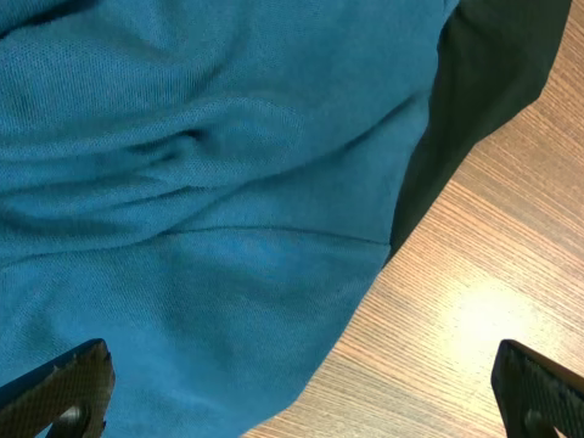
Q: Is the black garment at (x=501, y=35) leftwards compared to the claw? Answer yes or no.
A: no
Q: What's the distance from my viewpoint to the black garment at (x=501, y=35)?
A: around 21 cm
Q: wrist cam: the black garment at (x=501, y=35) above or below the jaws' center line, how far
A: up by 7 cm
